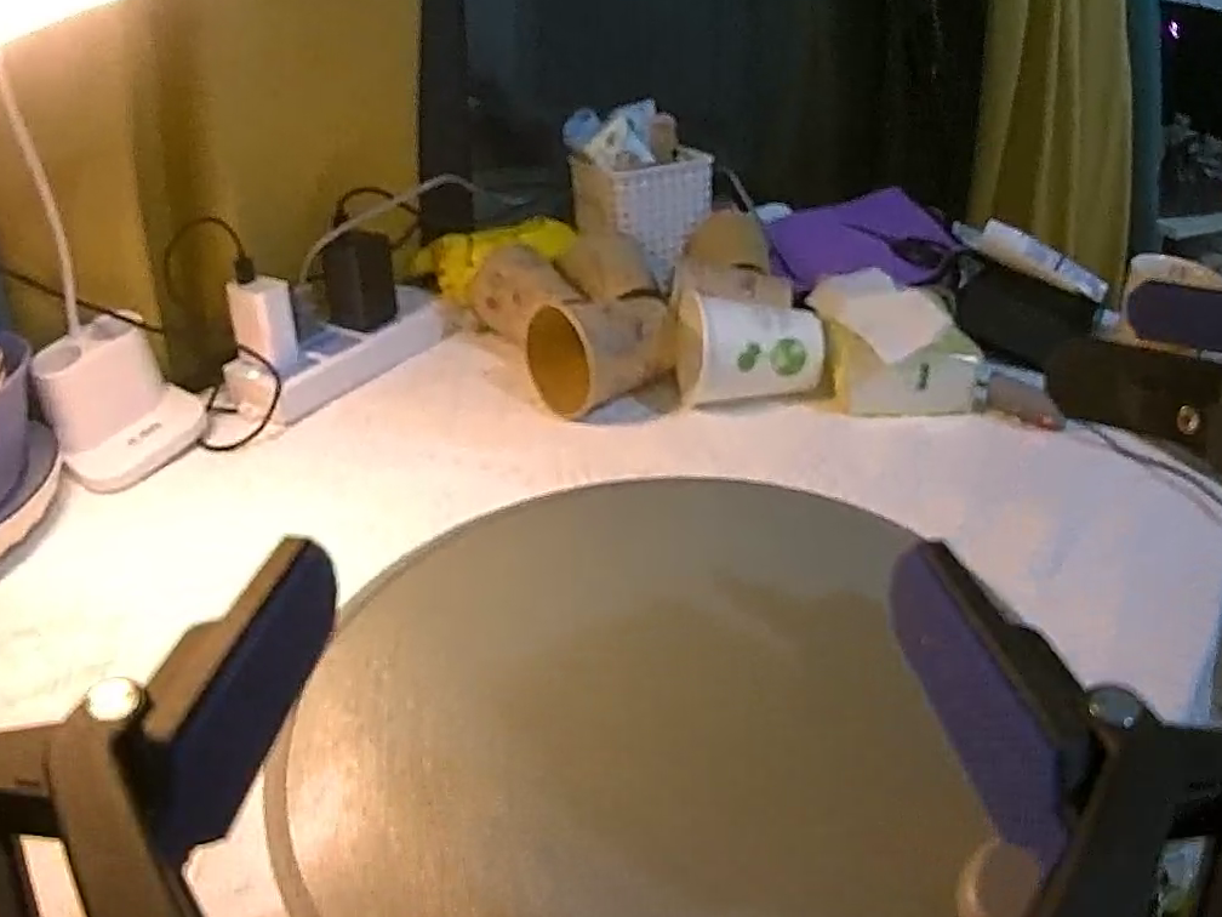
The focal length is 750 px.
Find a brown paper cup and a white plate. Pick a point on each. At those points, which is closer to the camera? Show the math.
Brown paper cup: pixel (588, 356), depth ≈ 43.4 cm
White plate: pixel (29, 497), depth ≈ 32.4 cm
Depths: 32.4 < 43.4
Closer to the camera: white plate
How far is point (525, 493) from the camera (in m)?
0.396
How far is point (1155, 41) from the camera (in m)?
0.879
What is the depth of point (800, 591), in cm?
31.5
